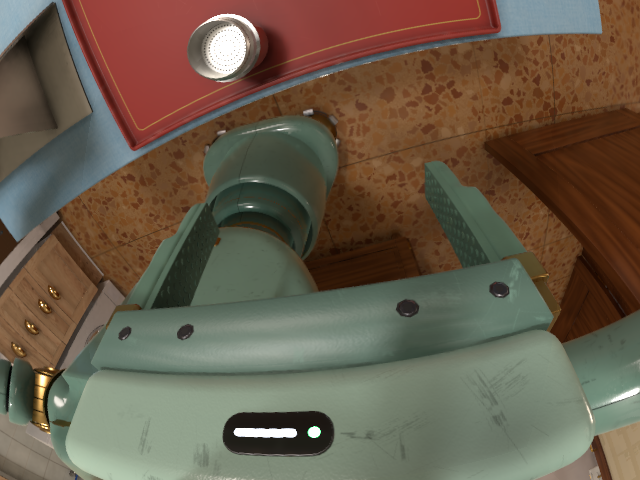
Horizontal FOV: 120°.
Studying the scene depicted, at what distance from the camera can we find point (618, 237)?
535 mm

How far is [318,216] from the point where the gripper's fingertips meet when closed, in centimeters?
64.0

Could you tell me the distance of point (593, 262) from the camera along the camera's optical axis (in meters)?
1.41

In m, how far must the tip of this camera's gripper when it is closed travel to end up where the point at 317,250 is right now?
1.36

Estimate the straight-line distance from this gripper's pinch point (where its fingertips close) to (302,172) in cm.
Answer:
64.8

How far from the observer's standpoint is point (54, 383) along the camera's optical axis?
27.5 centimetres

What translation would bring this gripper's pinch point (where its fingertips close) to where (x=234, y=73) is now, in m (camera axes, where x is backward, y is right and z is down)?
(-0.080, -0.072, -0.123)

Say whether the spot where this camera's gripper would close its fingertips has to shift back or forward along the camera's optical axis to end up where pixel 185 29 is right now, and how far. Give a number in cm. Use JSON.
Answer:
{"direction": "forward", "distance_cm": 12.1}

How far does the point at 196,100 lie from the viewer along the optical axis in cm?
32.8

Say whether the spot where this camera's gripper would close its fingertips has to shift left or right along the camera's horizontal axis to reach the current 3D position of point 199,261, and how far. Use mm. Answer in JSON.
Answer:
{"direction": "left", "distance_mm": 54}

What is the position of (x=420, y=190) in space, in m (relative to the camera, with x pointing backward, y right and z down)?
(-1.302, 0.448, -0.221)

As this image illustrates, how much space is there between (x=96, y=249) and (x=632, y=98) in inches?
126.31

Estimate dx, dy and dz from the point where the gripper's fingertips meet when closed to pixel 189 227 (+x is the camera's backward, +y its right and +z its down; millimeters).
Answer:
(18, -58, 15)

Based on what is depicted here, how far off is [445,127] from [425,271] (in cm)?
79.5

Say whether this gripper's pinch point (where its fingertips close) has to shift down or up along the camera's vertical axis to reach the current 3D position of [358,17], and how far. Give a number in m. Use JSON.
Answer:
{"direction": "up", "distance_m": 0.223}

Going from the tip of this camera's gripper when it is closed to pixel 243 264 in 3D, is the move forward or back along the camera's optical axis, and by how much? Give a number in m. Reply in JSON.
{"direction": "forward", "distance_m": 0.282}

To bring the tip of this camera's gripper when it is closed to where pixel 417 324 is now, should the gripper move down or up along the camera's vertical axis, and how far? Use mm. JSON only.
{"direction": "down", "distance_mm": 37}

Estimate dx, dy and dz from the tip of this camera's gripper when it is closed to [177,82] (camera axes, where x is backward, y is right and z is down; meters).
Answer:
(-0.160, -0.172, -0.171)

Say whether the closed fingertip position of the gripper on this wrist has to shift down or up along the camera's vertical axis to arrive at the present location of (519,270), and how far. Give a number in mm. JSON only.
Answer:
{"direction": "down", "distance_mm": 28}

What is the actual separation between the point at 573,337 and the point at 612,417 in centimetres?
242.2
